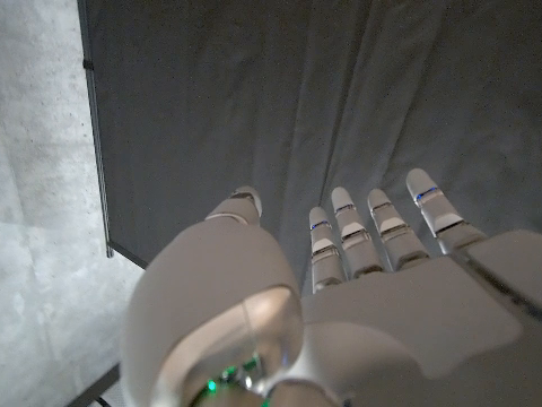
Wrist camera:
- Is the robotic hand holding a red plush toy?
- No, it is not.
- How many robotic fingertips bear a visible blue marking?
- Two of the robotic fingertips bear a visible blue marking.
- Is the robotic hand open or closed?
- The robotic hand is open.
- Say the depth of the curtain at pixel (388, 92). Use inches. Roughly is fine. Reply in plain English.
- In this image, the depth of the curtain at pixel (388, 92) is roughly 16 in.
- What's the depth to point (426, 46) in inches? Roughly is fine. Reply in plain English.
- From the viewpoint of this photo, point (426, 46) is 14 in away.
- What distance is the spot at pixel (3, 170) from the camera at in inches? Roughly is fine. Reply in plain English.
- The spot at pixel (3, 170) lies at roughly 33 in from the camera.
